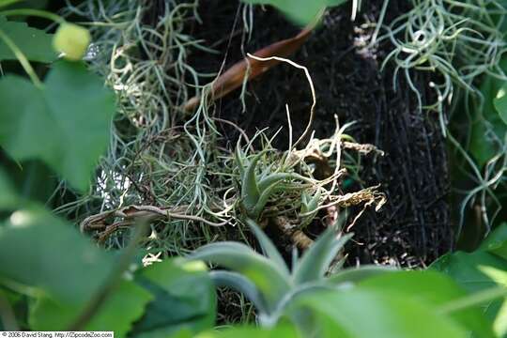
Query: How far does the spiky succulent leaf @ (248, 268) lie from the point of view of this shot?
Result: Looks like 99.5 centimeters.
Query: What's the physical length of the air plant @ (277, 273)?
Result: 16.2 centimeters end to end.
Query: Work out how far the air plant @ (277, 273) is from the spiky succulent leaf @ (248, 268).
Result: approx 2.7 centimeters
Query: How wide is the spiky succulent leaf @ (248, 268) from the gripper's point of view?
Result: About 2.1 centimeters across.
